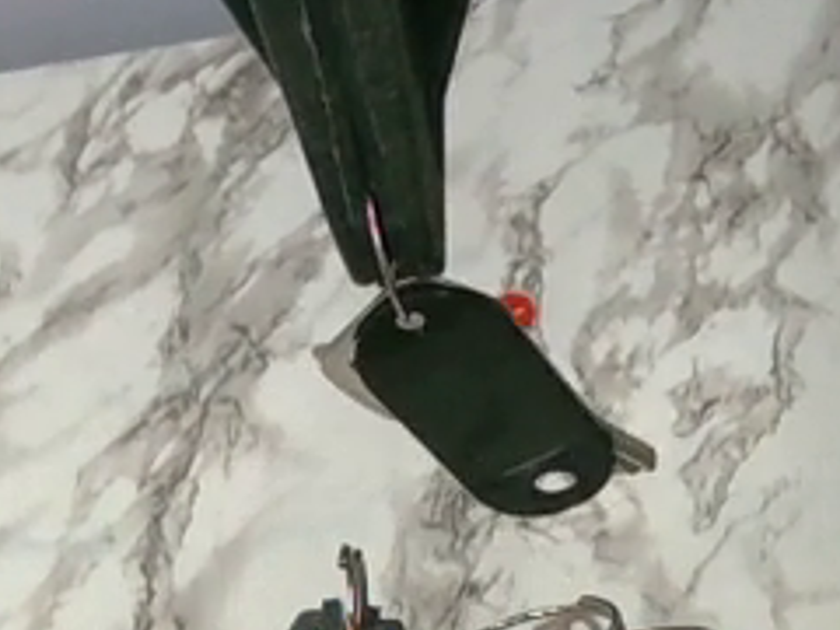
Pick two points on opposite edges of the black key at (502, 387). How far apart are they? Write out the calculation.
Actual span ~ 2.1 cm
Opposite edges: (433, 457), (542, 348)
Span in pixels = sqrt((542 - 433)**2 + (457 - 348)**2) = 154 px
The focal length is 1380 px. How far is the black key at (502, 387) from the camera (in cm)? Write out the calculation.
Depth = focal length * actual span / span in pixels = 1380 * 2.1 / 154 = 18.8 cm
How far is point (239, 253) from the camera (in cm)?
62.1
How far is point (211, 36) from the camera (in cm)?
81.5
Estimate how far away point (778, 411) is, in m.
0.463
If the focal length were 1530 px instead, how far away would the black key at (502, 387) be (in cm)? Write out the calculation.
Depth = focal length * actual span / span in pixels = 1530 * 2.1 / 154 = 20.9 cm
